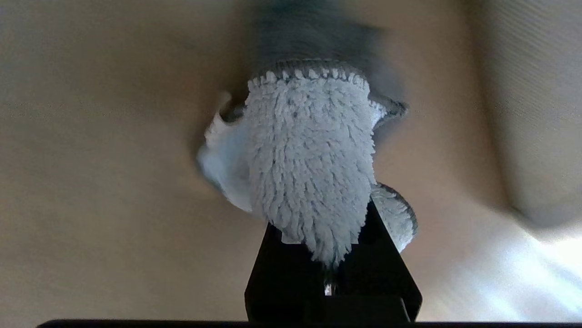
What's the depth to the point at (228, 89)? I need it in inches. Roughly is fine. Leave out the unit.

8

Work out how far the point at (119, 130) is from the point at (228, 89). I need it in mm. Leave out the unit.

72

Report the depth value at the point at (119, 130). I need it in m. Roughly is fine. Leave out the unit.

0.18

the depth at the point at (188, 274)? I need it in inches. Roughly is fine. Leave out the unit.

9

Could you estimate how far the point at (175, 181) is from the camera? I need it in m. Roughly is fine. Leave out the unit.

0.21

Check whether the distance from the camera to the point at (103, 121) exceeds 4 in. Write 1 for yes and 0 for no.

1

